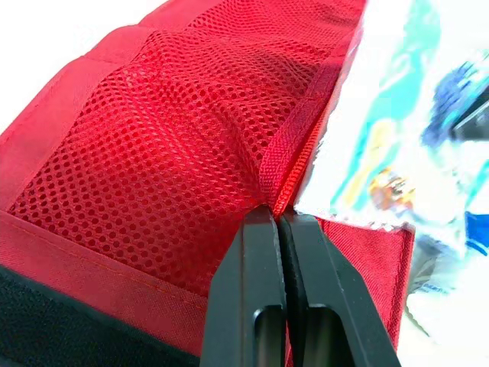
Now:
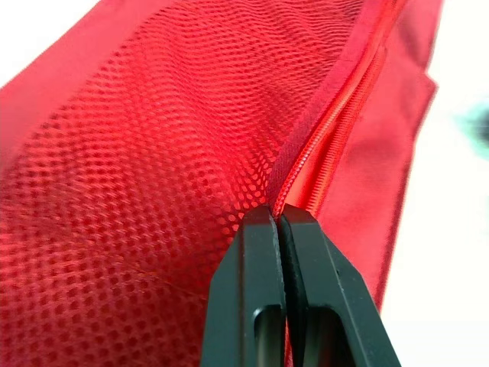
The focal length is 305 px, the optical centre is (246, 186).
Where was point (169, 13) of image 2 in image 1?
out of view
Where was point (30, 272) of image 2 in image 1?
out of view
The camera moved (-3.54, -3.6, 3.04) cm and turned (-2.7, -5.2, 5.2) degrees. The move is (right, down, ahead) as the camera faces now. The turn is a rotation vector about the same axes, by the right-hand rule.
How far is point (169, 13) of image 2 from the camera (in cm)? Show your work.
In image 1: out of view, so can't triangulate
Depth ≈ 15.0 cm
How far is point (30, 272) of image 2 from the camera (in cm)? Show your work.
In image 1: out of view, so can't triangulate
Depth ≈ 9.1 cm
